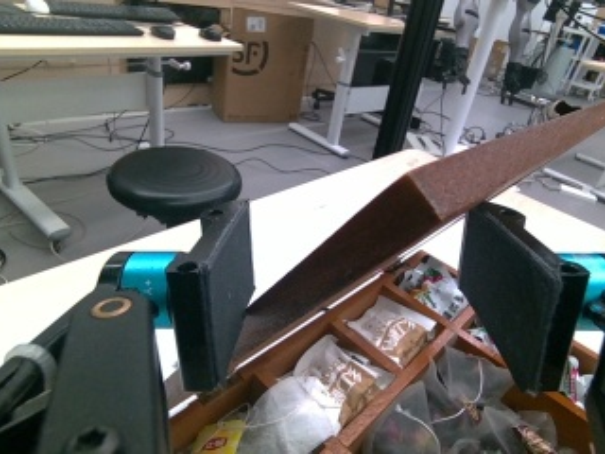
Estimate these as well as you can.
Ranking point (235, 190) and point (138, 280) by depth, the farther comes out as point (235, 190).
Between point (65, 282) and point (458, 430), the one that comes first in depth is point (458, 430).
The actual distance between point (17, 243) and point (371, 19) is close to 1917 mm.
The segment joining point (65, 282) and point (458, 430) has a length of 318 mm.
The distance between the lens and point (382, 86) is 2508 mm.
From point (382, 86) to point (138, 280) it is 2634 mm.
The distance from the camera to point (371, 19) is 2175 mm.
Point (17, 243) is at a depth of 1378 mm.
